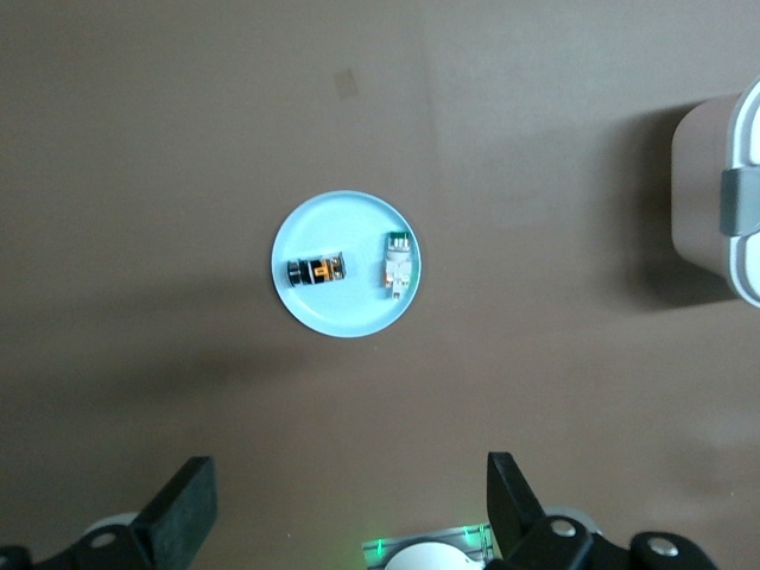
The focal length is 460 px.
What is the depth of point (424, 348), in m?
0.620
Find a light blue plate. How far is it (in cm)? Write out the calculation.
Pixel: (350, 315)
Endpoints: (271, 264), (420, 264)
Apparent size = 420 - 271 = 149 px
True size ≈ 18.7 cm
Depth = focal length · true size / apparent size = 460 · 18.7 / 149 = 57.7 cm
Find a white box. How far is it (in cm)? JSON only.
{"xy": [724, 190], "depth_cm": 43.7}
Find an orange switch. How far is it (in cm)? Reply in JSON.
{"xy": [316, 270], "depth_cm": 55.5}
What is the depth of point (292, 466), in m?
0.661
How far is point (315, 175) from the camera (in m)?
0.560
